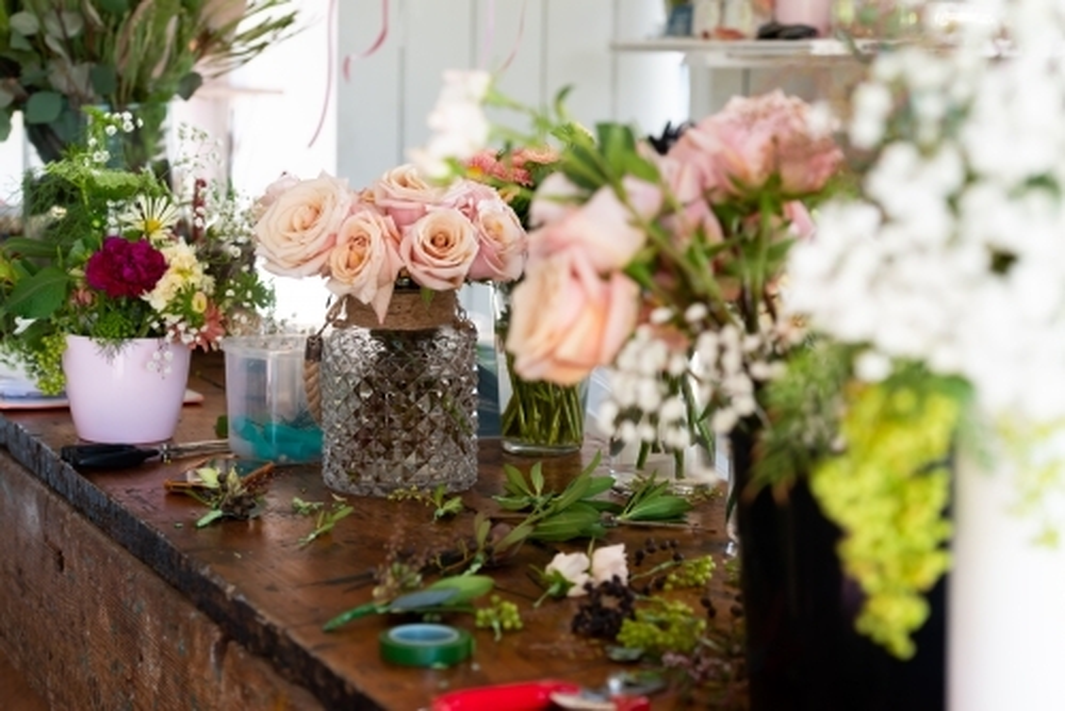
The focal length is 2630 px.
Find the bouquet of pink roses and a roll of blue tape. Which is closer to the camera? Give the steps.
Bouquet of pink roses: pixel (674, 267), depth ≈ 149.9 cm
Roll of blue tape: pixel (424, 646), depth ≈ 165.3 cm
Depths: 149.9 < 165.3
Answer: bouquet of pink roses
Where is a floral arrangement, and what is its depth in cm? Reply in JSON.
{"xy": [388, 235], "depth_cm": 211.3}
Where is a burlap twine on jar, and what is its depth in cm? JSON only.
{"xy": [367, 318], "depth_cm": 216.5}
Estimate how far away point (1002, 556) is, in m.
1.44
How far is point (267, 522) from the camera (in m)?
2.05
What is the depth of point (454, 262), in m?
2.11
